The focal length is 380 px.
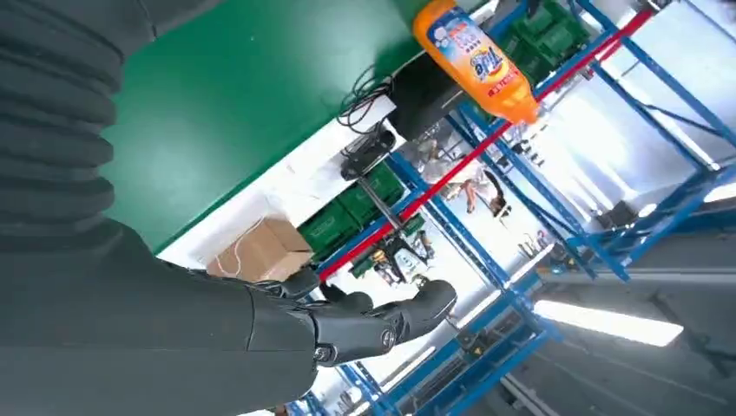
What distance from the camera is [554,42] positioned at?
2344 mm

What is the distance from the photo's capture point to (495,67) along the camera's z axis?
606mm

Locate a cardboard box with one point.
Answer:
(261, 247)
